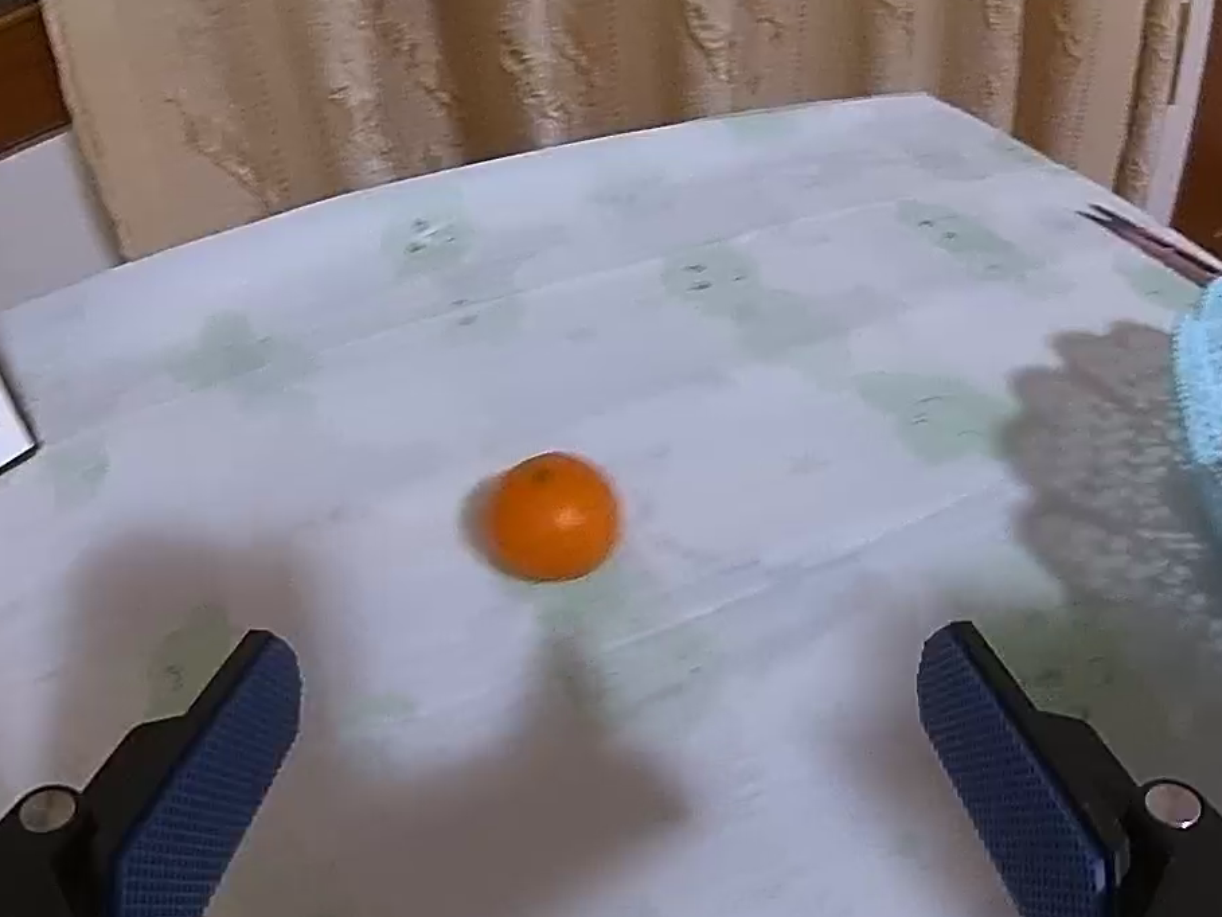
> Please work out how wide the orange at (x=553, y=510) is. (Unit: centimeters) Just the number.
4.0
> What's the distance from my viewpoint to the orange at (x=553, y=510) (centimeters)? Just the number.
23.2
